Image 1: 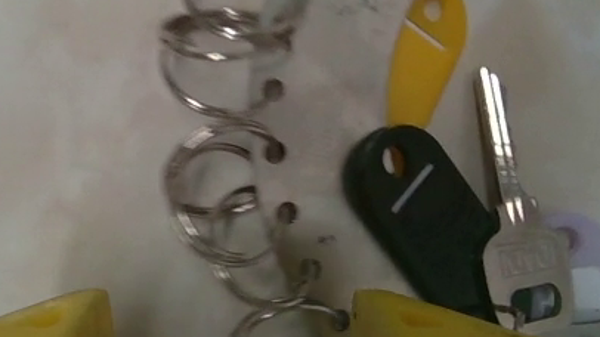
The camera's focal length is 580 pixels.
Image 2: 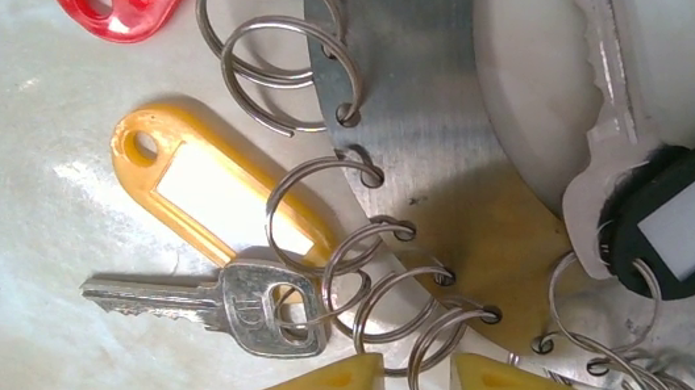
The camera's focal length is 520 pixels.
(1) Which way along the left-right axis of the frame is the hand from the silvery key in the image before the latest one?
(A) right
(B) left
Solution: B
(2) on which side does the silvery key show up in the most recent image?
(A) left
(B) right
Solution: A
